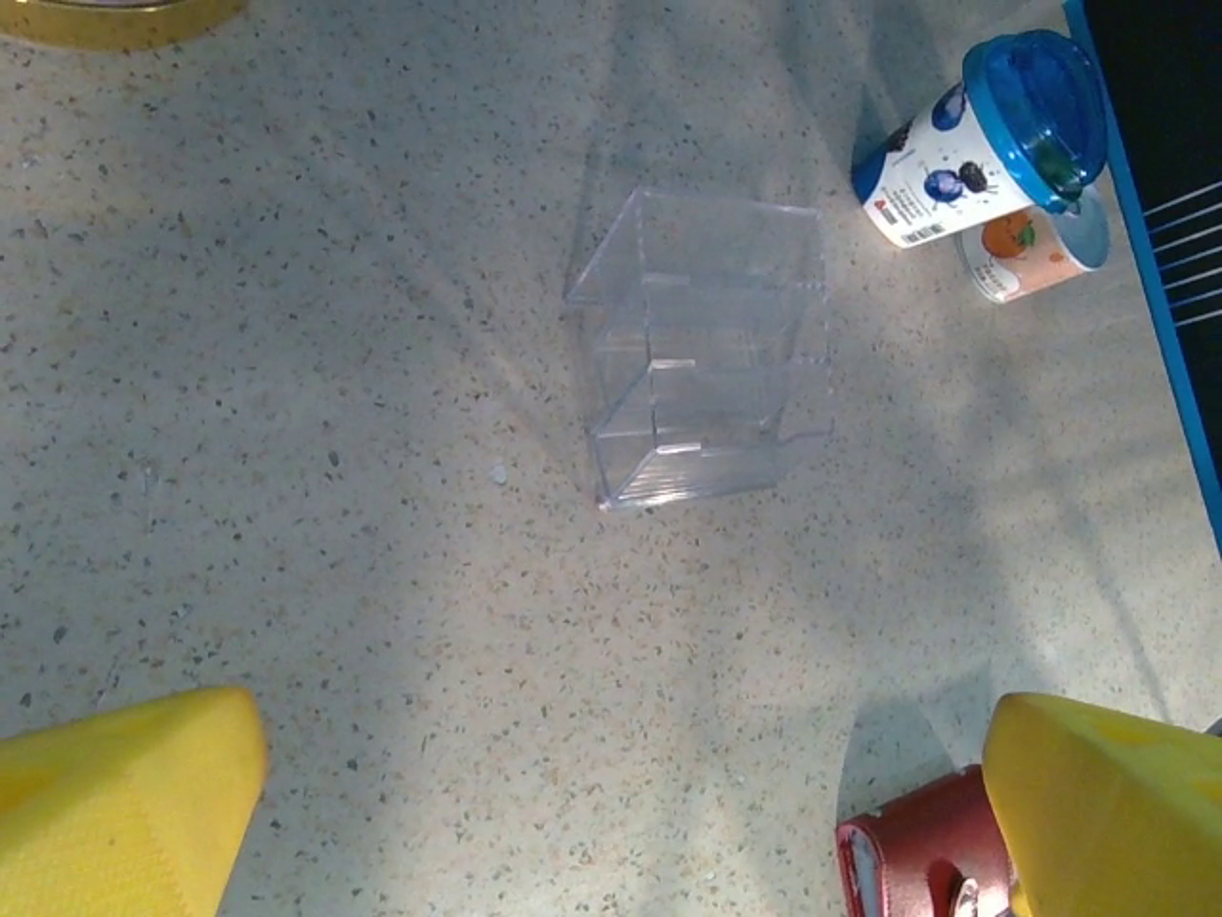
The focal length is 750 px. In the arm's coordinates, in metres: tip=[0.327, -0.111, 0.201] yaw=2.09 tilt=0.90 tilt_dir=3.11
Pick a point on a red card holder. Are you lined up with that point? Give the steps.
Red card holder: at (905, 854)
Where the gripper would land if it went straight down: (317, 680)
Gap right in the picture ≈ 0.262 m
Gap up in the picture ≈ -0.081 m
Picture right, in the arm's axes = (cos(yaw), sin(yaw)) = (cos(2.09), sin(2.09)) = (-0.496, 0.868)
Picture up, in the arm's axes = (-sin(yaw), cos(yaw)) = (-0.868, -0.496)
Move = gap right × picture right + gap up × picture up = 0.262 × (-0.496, 0.868) + (-0.081) × (-0.868, -0.496) = (-0.060, 0.268) m
New position = tip + move = (0.327, -0.111) + (-0.060, 0.268) = (0.267, 0.157) m
Length of the move = √((-0.060)² + 0.268²) = 0.275 m
Lined up (within 0.02 m)? 0.275 ≥ 0.02, so no
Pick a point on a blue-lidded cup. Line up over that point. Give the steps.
Blue-lidded cup: at (1012, 138)
Where the gripper would land if it went straight down: (317, 680)
Gap right in the picture ≈ 0.286 m
Gap up in the picture ≈ 0.260 m
Picture right, in the arm's axes = (cos(yaw), sin(yaw)) = (cos(2.09), sin(2.09)) = (-0.496, 0.868)
Picture up, in the arm's axes = (-sin(yaw), cos(yaw)) = (-0.868, -0.496)
Move = gap right × picture right + gap up × picture up = 0.286 × (-0.496, 0.868) + 0.260 × (-0.868, -0.496) = (-0.368, 0.119) m
New position = tip + move = (0.327, -0.111) + (-0.368, 0.119) = (-0.041, 0.008) m
Length of the move = √((-0.368)² + 0.119²) = 0.387 m
Already lined up (within 0.02 m)? 0.387 ≥ 0.02, so no
